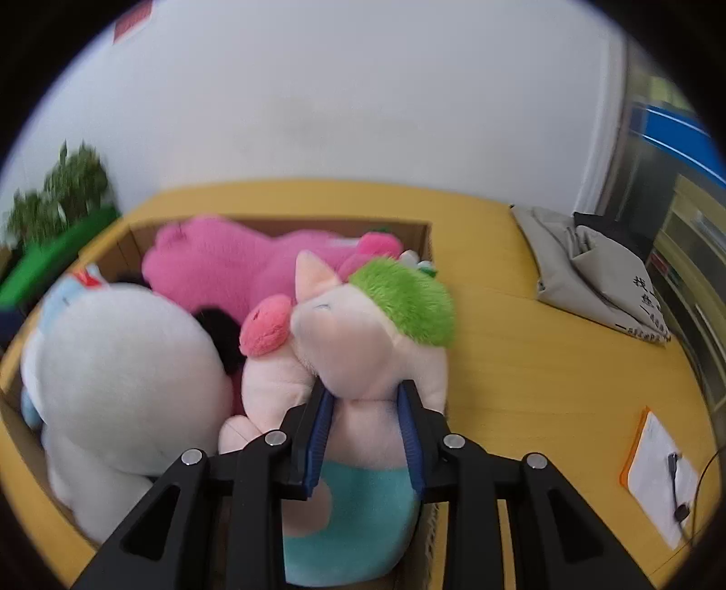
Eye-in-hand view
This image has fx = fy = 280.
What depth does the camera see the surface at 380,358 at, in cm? 10.4cm
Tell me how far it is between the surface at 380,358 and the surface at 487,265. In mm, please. 356mm
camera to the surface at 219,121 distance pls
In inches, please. 21.9in
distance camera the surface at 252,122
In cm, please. 56.2cm
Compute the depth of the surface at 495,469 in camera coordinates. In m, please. 0.064m
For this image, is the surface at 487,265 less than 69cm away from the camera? Yep
